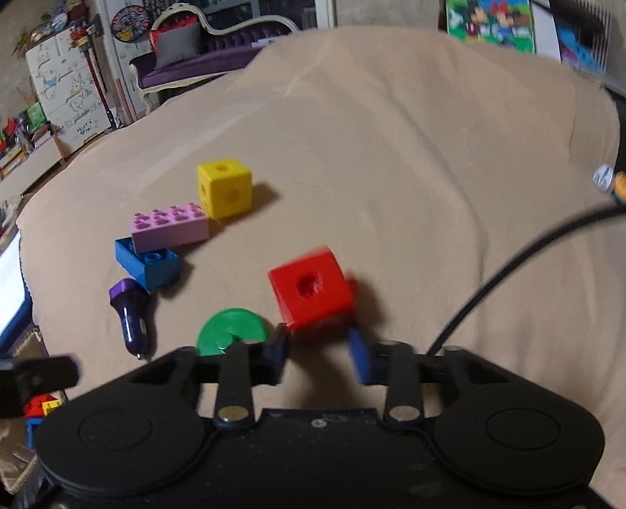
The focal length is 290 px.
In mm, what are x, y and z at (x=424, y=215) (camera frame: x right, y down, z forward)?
(75, -32, 204)

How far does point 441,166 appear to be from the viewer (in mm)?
237

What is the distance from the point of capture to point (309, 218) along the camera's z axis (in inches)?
8.48

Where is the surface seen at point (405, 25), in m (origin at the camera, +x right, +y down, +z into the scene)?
(0.230, -0.643, 0.587)

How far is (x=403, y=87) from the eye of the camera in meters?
0.373

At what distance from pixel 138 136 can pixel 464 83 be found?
65.5cm

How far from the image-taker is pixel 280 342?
10.4 centimetres

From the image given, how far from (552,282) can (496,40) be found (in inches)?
27.58

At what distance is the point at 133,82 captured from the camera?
1674 mm

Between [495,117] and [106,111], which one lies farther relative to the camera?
[106,111]

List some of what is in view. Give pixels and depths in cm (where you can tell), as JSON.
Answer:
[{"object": "black cable", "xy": [508, 266]}, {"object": "yellow cube", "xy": [223, 187], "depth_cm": 20.3}, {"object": "pink brick", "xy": [170, 226], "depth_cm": 19.1}, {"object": "red cube", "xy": [313, 289], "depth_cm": 13.0}, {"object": "green disc", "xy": [230, 331], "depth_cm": 15.9}, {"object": "purple car charger", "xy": [131, 316], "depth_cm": 16.7}]

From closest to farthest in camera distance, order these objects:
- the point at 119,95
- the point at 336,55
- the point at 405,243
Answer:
the point at 405,243 → the point at 336,55 → the point at 119,95

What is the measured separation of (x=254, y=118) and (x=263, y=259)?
0.268 m

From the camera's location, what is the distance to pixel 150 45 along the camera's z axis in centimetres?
158.0

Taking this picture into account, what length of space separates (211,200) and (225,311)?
0.284 feet

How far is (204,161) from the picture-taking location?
0.308 metres

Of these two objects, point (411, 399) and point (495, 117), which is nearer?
point (411, 399)

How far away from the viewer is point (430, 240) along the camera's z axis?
0.625 feet
